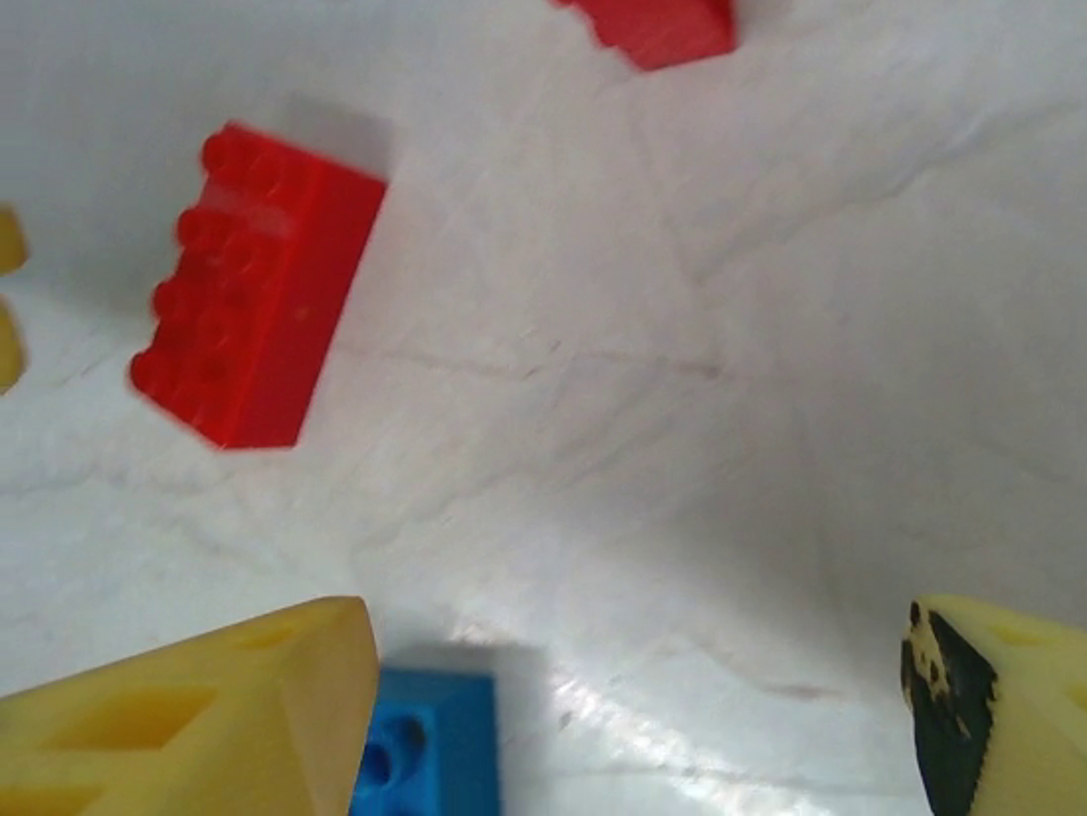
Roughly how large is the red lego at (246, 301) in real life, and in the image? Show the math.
True span ≈ 6.1 cm
Edge pixels: (200, 430), (301, 151)
Apparent span = √((301 - 200)² + (430 - 151)²) = 297 px
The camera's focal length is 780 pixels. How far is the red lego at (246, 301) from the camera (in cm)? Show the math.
Distance from the camera = focal length · true span / apparent span = 780 · 6.1 / 297 = 16.0 cm
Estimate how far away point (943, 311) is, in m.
0.12
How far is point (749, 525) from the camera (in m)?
0.13
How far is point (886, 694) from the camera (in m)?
0.12
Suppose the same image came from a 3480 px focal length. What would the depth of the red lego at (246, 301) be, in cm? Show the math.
Distance from the camera = focal length · true span / apparent span = 3480 · 6.1 / 297 = 71.5 cm
